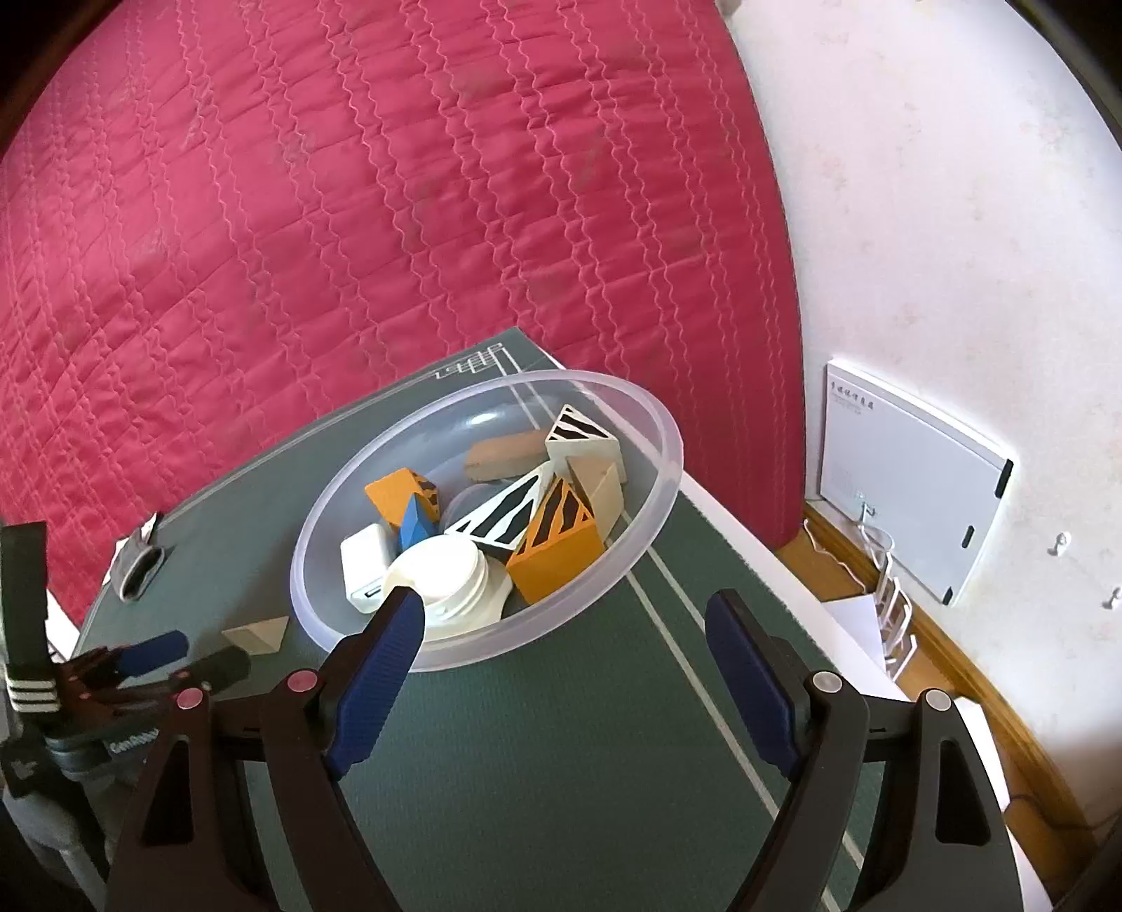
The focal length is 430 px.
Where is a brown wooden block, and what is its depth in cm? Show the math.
Location: (562, 543)
Endpoints: (509, 572), (588, 509)
Apparent size = sqrt((588 - 509)^2 + (572 - 509)^2) = 101 px
True size: about 4.2 cm
Distance = focal length * true size / apparent size = 430 * 4.2 / 101 = 17.9 cm
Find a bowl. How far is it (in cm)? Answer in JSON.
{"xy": [430, 441], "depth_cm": 30.1}
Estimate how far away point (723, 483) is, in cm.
77.8
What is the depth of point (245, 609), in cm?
23.7
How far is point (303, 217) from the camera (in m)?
0.38
